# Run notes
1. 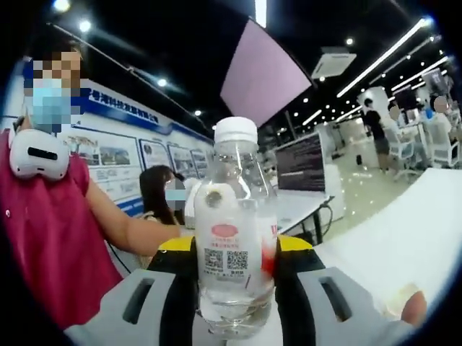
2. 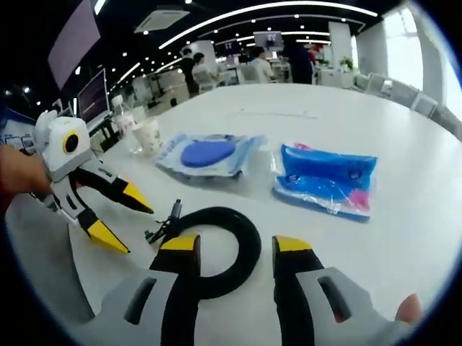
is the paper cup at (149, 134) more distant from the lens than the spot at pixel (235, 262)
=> Yes.
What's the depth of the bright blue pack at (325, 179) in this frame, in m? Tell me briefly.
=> I'd estimate 0.16 m.
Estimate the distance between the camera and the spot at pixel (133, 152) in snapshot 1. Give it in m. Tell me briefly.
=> Looks like 1.59 m.
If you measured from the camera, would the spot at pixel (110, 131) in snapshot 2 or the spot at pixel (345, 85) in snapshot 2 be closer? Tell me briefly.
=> The spot at pixel (110, 131) in snapshot 2 is closest.
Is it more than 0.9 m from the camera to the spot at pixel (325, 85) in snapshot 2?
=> Yes.
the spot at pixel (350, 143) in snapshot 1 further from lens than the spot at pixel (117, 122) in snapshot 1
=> Yes.
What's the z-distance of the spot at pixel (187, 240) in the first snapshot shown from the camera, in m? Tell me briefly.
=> Its depth is about 0.09 m.
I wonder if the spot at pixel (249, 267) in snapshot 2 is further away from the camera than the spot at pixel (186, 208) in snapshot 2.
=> No.
